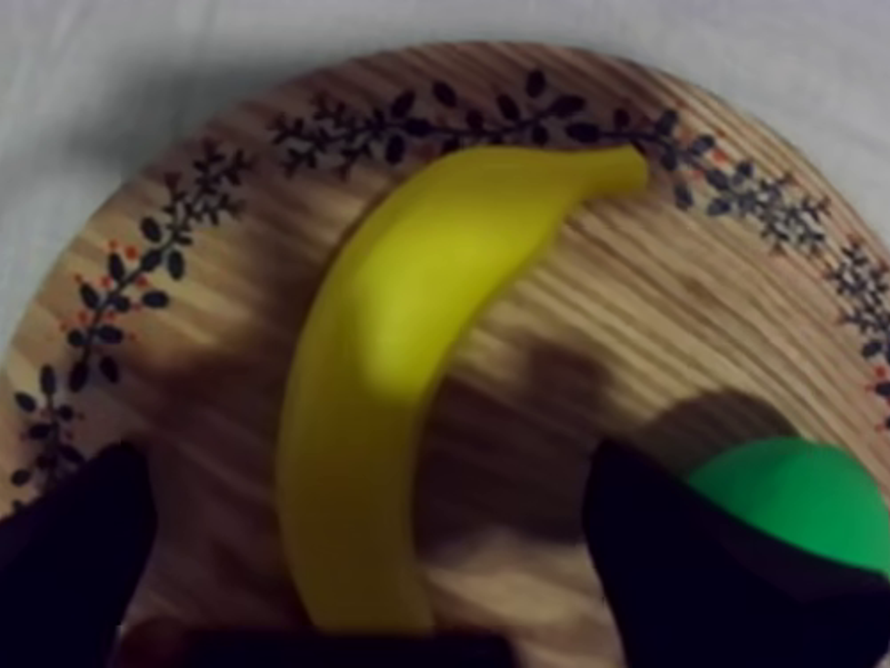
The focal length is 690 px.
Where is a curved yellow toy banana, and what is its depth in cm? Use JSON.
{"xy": [460, 228], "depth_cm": 14.0}
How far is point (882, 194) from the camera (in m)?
0.169
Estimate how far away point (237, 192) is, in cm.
16.7
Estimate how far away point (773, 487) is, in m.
0.127
